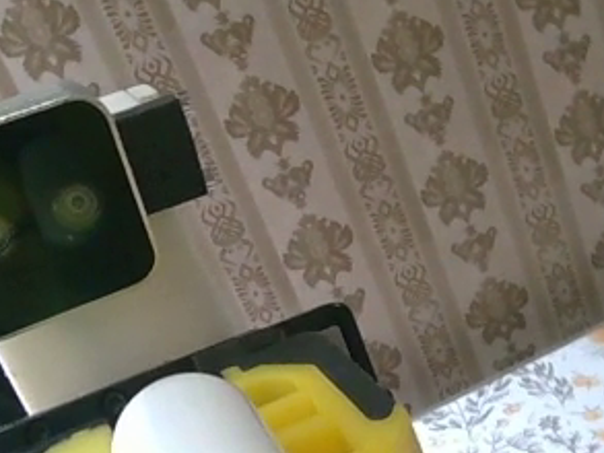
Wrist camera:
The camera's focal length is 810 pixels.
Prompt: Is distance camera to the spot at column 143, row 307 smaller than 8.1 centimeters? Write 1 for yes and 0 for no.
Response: 0

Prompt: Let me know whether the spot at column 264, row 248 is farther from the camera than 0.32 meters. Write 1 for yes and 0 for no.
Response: 1

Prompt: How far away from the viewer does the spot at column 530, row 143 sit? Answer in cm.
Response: Approximately 77.2 centimeters.

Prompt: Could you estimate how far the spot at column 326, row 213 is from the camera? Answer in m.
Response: Approximately 0.746 meters.

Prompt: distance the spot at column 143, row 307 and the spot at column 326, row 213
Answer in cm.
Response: Approximately 57.3 centimeters.

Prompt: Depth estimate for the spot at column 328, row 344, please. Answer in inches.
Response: Approximately 6.0 inches.

